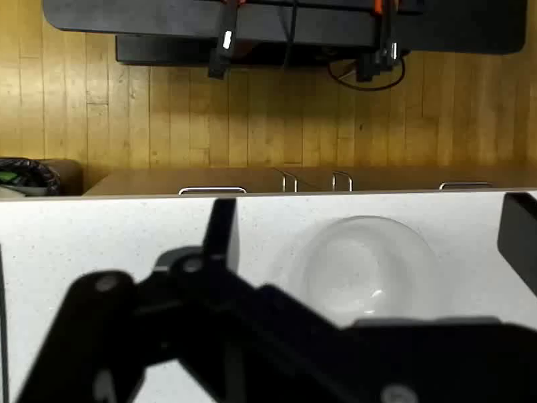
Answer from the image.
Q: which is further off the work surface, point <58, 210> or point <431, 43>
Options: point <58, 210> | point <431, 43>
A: point <431, 43>
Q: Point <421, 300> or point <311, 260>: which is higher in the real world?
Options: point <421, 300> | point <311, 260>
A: point <421, 300>
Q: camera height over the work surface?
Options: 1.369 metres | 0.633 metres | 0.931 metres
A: 0.633 metres
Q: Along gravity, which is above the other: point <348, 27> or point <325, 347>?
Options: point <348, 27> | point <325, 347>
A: point <325, 347>
